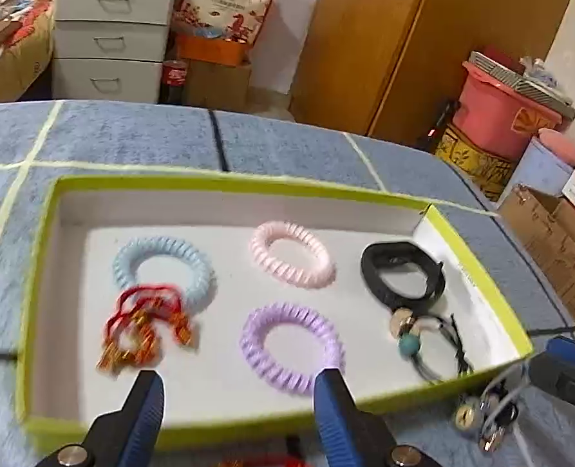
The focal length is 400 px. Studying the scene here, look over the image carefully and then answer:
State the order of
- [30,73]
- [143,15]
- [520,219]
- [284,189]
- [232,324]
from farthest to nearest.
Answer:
[143,15]
[30,73]
[520,219]
[284,189]
[232,324]

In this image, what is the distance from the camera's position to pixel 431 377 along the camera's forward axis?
0.688 feet

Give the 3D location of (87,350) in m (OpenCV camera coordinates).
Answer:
(-0.090, 0.052, 0.158)

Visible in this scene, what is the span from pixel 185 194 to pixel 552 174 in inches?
39.83

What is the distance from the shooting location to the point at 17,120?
289 millimetres

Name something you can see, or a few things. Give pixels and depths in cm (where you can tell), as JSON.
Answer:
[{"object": "purple coil band", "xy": [292, 346]}, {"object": "red tasselled cord", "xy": [147, 330]}, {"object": "black wristband", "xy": [401, 276], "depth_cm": 27.4}, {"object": "pink coil band", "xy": [293, 254]}, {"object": "blue coil band", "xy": [166, 272]}]

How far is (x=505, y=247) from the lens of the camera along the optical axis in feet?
1.237

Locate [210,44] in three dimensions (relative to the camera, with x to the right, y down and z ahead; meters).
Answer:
(-0.276, -0.749, 1.409)

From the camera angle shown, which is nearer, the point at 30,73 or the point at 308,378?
the point at 308,378

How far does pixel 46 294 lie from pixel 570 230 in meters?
1.019

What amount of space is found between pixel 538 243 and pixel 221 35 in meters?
1.342

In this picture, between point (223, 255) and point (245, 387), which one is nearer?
point (245, 387)

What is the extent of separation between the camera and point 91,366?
0.153 meters

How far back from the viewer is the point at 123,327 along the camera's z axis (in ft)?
0.555

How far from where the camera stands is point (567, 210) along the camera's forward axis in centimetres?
80.8

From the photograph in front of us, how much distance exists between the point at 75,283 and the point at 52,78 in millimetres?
1258

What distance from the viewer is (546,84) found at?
0.943 m

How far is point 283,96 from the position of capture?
6.059 ft
